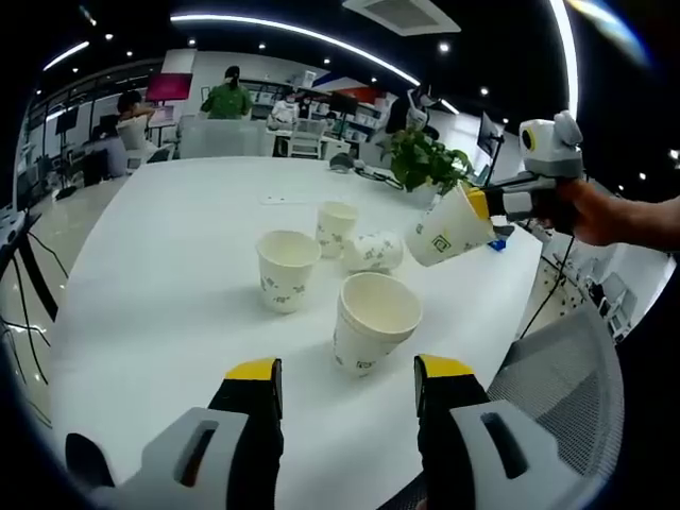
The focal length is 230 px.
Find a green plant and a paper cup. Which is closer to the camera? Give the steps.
Green plant: pixel (421, 159), depth ≈ 74.7 cm
Paper cup: pixel (336, 222), depth ≈ 35.7 cm
Compare the depths: 35.7 < 74.7
Answer: paper cup
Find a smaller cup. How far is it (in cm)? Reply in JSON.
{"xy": [374, 252], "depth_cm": 36.2}
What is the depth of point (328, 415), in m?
0.175
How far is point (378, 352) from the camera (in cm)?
18.2
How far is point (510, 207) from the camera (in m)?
0.183
